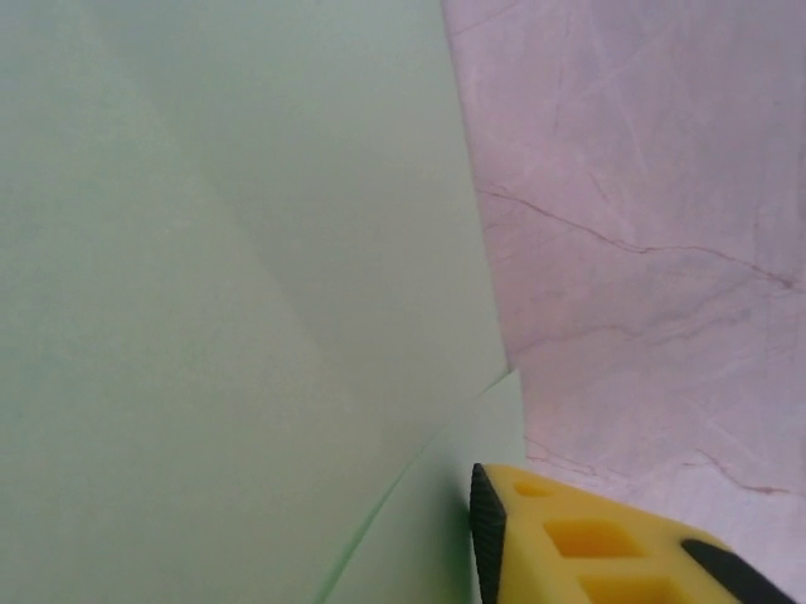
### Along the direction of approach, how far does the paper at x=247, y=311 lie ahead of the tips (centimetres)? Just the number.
1.1

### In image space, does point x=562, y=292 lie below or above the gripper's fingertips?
above

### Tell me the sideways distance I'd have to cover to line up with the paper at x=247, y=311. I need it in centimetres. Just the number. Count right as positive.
-2.8

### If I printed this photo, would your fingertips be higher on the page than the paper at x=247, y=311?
no

